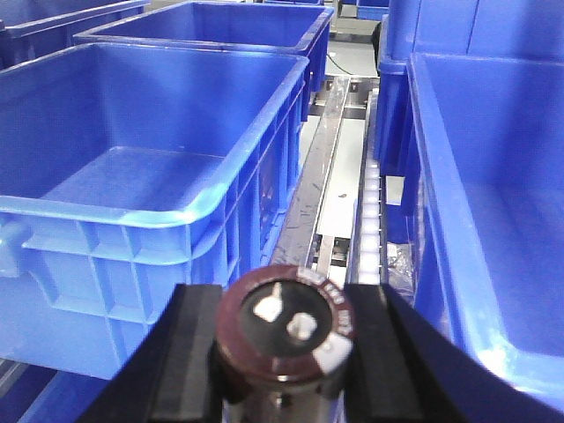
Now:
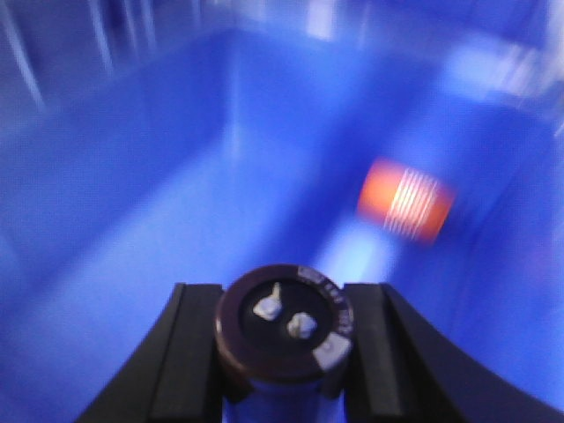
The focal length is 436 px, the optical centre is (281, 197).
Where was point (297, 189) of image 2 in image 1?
[167, 166]
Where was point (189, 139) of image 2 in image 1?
[82, 147]
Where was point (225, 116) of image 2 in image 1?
[108, 135]
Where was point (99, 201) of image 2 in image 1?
[21, 176]
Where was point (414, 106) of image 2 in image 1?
[221, 91]
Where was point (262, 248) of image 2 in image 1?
[144, 196]
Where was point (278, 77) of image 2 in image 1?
[136, 98]
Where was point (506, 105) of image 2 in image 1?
[266, 74]
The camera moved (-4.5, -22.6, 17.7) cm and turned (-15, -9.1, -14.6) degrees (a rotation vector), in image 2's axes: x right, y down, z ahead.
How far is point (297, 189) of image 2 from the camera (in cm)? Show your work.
In image 1: (167, 166)
Lens distortion: small
Without the rotation = (167, 166) rotated by (15, 9.1, 14.6) degrees = (260, 29)
Parallax in y = 29 - 189 = -160 px
Pixels from centre = 29 - 197 = -168 px
Depth = (focal length · move down - pixels from centre · move ahead) / parallax = (436 · (-22.6) - (-168) · 17.7) / (-160) = (-9853.6 - (-2973.6)) / (-160) = -6880 / (-160) = 43.0 cm
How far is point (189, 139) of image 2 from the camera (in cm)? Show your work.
In image 1: (82, 147)
Lens distortion: small
Without the rotation = (82, 147) rotated by (15, 9.1, 14.6) degrees = (182, -10)
Parallax in y = -10 - 139 = -149 px
Pixels from centre = -10 - 197 = -207 px
Depth = (focal length · move down - pixels from centre · move ahead) / parallax = (436 · (-22.6) - (-207) · 17.7) / (-149) = (-9853.6 - (-3663.9)) / (-149) = -6189.7 / (-149) = 41.5 cm
